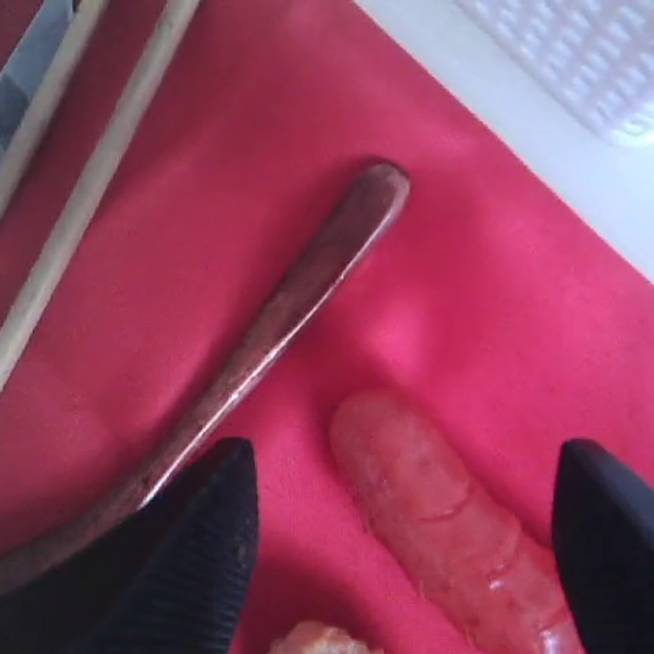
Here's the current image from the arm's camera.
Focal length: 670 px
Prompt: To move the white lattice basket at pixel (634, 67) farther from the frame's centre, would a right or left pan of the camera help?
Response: Left.

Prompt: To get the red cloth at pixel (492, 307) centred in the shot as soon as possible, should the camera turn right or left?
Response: Right.

